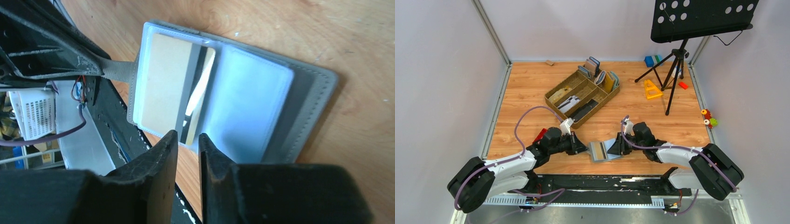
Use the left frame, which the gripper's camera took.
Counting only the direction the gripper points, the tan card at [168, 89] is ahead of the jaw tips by 4.0 centimetres.
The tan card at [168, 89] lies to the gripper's left.
